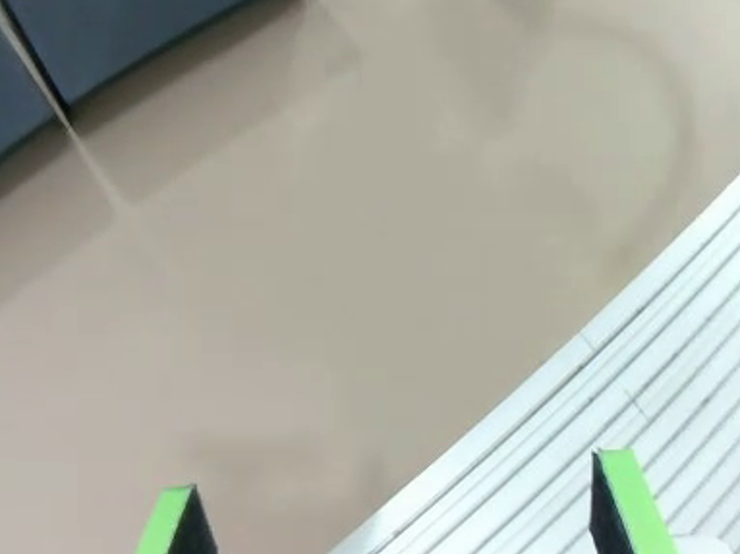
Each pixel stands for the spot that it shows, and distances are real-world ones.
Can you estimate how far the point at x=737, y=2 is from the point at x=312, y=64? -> 18.1 in
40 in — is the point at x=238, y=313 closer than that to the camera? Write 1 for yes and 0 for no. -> 1
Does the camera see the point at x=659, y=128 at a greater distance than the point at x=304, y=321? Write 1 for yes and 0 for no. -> 1
